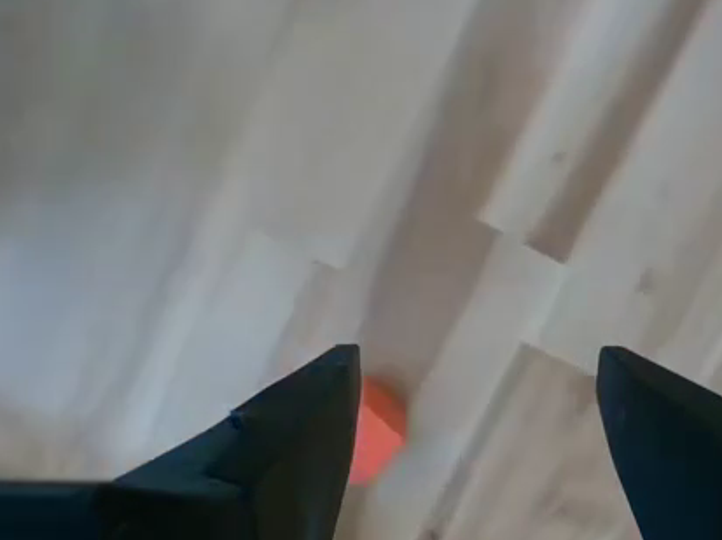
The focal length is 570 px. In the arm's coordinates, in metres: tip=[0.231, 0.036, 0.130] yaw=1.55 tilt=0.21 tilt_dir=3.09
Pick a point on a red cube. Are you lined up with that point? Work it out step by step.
Red cube: at (378, 429)
Where the gripper would land: (459, 274)
Offset right in the picture ≈ -0.035 m
Offset up in the picture ≈ -0.061 m
Picture right, in the arm's axes = (cos(yaw), sin(yaw)) = (cos(1.55), sin(1.55)) = (0.021, 1.000)
Picture up, in the arm's axes = (-sin(yaw), cos(yaw)) = (-1.000, 0.021)
Move = offset right × picture right + offset up × picture up = -0.035 × (0.021, 1.000) + (-0.061) × (-1.000, 0.021) = (0.060, -0.036) m
Target = tip + move = (0.231, 0.036) + (0.060, -0.036) = (0.291, 0.000) m
Length of the move = √(0.060² + (-0.036)²) = 0.070 m
Lined up (within 0.02 m)? 0.070 ≥ 0.02, so no
